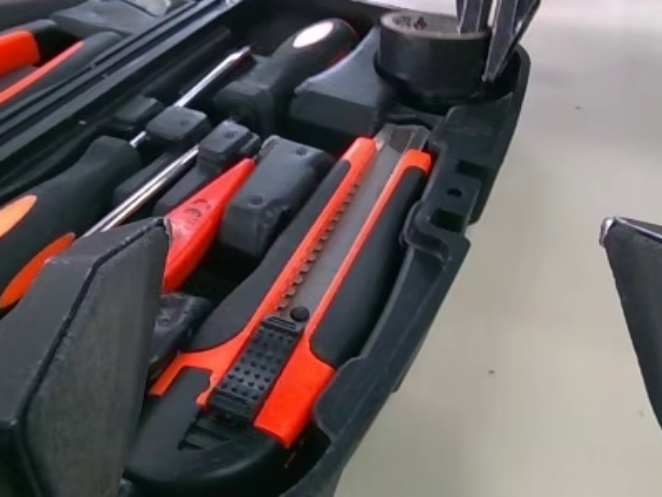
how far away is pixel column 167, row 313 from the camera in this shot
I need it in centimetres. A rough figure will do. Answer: 17 centimetres
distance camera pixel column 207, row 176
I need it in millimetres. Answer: 213 millimetres
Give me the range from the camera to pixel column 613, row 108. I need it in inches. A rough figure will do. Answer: 11 inches
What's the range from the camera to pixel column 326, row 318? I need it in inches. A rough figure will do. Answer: 7 inches
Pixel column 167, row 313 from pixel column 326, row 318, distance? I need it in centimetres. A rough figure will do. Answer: 4 centimetres
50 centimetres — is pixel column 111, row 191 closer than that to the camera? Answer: yes
